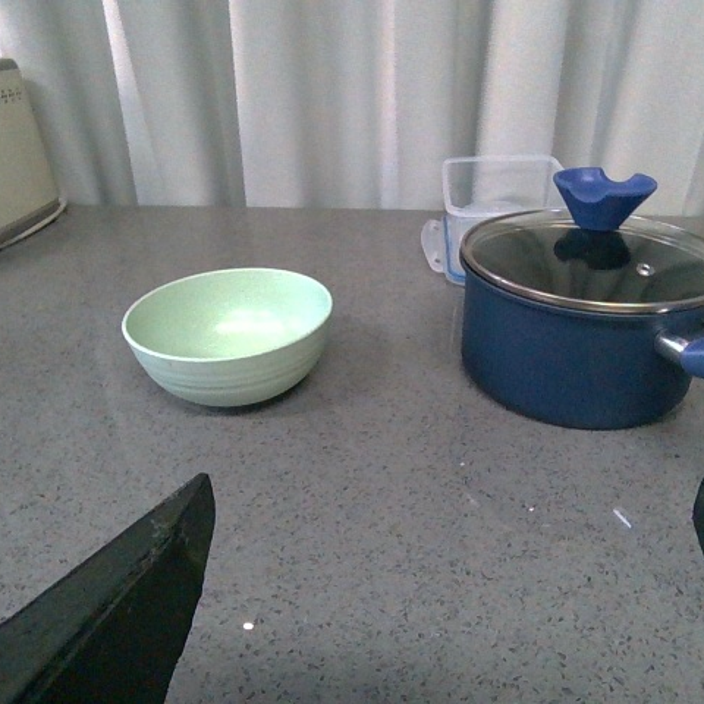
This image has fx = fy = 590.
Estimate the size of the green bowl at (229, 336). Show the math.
True size: about 12.3 cm
Edge pixels: (125, 337), (326, 337)
Size in pixels = 326 - 125 = 201 px
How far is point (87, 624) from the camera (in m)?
0.066
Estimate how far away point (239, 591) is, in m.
0.264
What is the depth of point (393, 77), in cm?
68.7
